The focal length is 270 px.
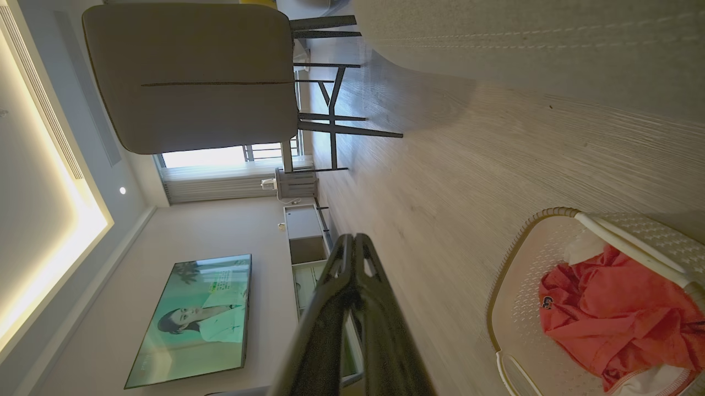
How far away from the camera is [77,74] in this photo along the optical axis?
9.462 ft

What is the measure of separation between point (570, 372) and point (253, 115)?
982 millimetres

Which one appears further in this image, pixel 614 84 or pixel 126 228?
pixel 126 228

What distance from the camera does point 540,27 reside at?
157 mm

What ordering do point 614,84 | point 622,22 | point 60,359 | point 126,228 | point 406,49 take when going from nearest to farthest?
1. point 622,22
2. point 614,84
3. point 406,49
4. point 60,359
5. point 126,228

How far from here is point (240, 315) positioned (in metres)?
2.14

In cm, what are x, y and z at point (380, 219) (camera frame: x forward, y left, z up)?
(143.0, -15.5, -12.7)

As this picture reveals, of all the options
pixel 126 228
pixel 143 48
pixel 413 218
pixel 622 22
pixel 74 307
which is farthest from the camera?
pixel 126 228

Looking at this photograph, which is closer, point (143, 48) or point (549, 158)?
point (549, 158)

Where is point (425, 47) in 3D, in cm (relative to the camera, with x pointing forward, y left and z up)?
(28.1, -7.7, 15.6)

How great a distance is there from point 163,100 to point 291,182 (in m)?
2.92

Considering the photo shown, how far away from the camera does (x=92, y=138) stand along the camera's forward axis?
2997 mm

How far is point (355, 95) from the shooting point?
1.61m

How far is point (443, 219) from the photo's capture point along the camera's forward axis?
0.85 meters

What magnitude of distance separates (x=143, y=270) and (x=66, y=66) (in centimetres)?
236.3

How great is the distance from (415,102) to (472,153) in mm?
348

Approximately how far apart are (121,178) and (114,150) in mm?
359

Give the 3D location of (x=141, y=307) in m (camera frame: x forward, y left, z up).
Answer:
(2.294, 1.826, -0.979)

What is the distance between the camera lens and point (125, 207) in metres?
3.33

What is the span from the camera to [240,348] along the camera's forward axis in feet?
6.22

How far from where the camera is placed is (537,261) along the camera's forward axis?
1.316 ft

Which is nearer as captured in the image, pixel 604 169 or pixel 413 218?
pixel 604 169

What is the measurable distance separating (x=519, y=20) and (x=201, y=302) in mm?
2696
